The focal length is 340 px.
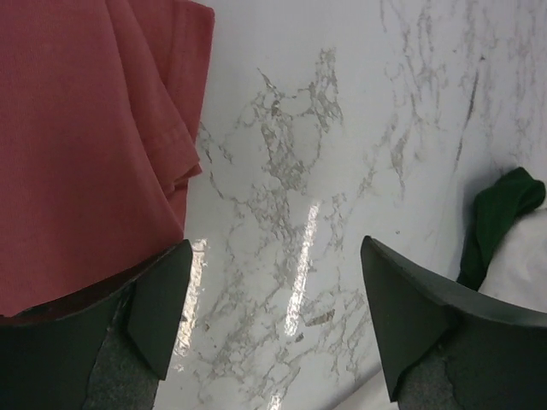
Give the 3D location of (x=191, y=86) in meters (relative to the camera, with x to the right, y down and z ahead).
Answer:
(-0.044, -0.060, 0.167)

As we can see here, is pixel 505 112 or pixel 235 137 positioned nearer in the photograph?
pixel 235 137

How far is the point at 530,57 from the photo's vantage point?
31.5 cm

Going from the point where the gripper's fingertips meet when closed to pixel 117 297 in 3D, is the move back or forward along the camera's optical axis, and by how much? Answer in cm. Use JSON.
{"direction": "back", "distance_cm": 6.5}

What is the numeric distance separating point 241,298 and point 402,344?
130 mm

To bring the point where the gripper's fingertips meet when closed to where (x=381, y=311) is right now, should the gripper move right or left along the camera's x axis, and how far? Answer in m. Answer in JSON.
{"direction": "right", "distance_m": 0.039}

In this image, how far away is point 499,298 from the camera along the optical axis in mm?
316

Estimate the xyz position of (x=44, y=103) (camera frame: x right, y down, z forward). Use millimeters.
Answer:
(-95, -42, 135)

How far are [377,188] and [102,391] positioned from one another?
0.217 meters

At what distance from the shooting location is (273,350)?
0.233 meters

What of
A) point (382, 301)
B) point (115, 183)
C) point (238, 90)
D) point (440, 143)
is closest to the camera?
point (382, 301)

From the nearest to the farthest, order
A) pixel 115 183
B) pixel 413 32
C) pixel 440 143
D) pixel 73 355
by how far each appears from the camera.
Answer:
pixel 73 355 → pixel 115 183 → pixel 413 32 → pixel 440 143

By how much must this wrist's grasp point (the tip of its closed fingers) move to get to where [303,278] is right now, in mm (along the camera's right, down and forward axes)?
(19, 32, 85)

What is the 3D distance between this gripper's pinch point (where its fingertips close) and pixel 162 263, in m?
0.052

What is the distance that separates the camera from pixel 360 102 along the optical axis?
22.9cm

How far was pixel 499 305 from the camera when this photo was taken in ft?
0.254

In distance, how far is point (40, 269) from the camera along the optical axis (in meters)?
0.146

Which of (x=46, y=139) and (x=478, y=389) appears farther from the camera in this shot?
(x=46, y=139)

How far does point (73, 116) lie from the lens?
139 millimetres

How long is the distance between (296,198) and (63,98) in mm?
136

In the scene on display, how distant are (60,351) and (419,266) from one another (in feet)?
0.323

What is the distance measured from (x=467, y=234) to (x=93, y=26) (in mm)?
331

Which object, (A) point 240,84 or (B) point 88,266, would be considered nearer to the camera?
(B) point 88,266

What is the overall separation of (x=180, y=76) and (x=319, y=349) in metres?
0.211

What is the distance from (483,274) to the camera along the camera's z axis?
1.022 ft

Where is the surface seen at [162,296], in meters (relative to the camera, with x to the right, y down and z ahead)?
(-0.039, 0.030, 0.112)

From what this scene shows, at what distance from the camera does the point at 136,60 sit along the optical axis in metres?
0.149
